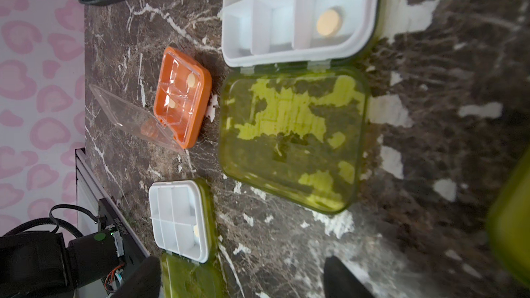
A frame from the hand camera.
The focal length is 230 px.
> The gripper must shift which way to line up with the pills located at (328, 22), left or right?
For the pills located at (328, 22), it's right.
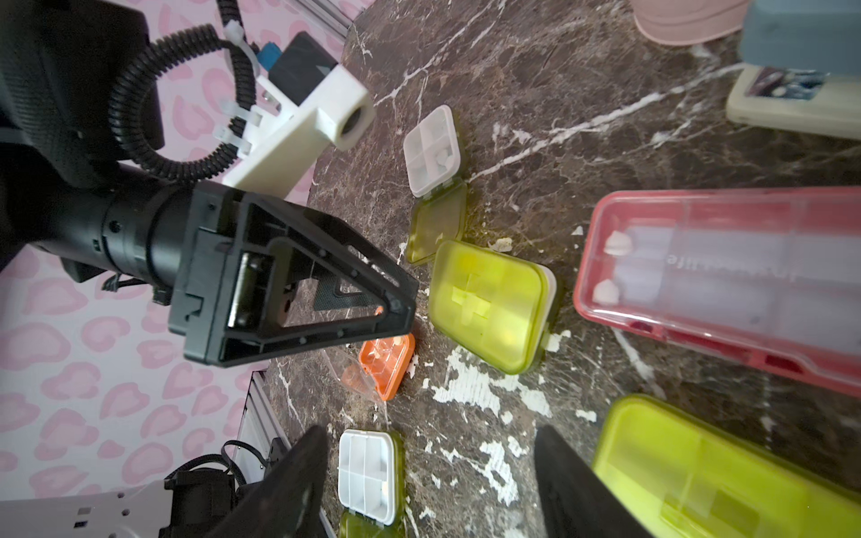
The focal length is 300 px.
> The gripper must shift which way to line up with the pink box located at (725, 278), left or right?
For the pink box located at (725, 278), it's right.
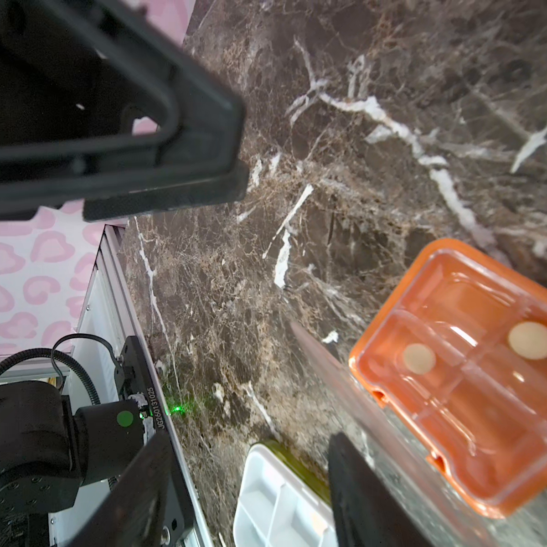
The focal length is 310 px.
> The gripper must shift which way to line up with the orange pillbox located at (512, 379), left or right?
For the orange pillbox located at (512, 379), it's right.
